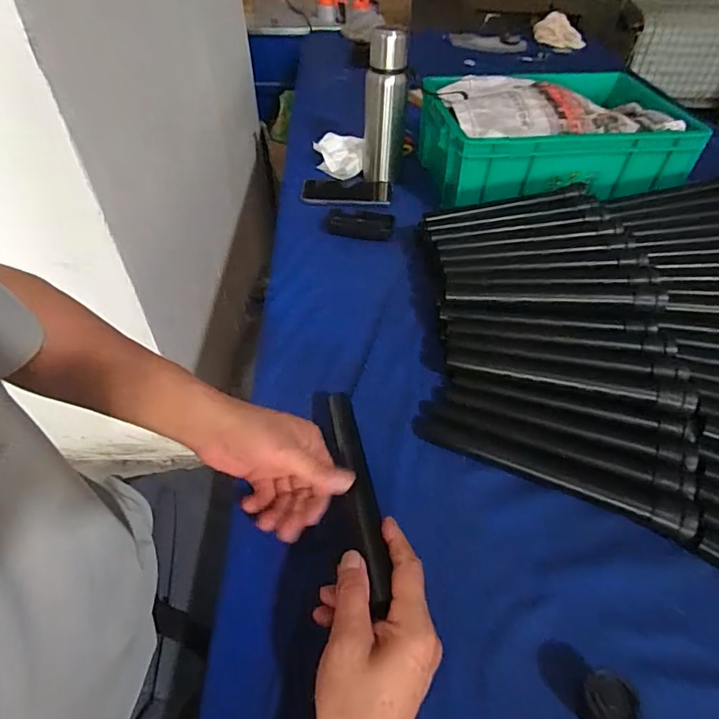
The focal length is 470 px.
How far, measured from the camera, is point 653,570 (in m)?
0.401

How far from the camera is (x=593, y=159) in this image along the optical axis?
0.727 meters

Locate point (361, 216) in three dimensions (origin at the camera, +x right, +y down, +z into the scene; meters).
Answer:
(0.003, -0.237, 0.786)

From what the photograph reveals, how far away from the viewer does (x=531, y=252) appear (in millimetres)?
616

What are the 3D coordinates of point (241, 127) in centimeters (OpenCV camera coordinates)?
(-36.6, -71.8, 146.3)

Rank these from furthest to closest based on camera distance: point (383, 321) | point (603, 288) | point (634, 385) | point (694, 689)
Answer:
point (383, 321), point (603, 288), point (634, 385), point (694, 689)

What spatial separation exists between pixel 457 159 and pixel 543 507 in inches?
20.57

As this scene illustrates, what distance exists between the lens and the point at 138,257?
977mm

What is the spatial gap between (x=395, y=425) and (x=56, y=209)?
2.060 feet

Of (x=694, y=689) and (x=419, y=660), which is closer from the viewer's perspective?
(x=419, y=660)

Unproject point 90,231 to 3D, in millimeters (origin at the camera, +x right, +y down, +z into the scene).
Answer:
(-430, -205, 754)

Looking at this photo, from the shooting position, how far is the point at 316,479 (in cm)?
38.9

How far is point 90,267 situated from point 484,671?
78.6cm

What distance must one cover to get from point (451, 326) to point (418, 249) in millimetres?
204

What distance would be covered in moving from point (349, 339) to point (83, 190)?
48.4cm

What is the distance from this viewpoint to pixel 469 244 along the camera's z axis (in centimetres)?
63.7

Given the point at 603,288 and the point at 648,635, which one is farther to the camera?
the point at 603,288

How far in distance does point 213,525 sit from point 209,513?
0.055ft

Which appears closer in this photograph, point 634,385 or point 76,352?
point 76,352

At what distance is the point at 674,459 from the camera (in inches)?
17.83

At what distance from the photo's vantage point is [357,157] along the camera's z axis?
880 mm

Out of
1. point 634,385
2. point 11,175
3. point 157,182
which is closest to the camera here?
point 634,385

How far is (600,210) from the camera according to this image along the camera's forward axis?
2.176 feet
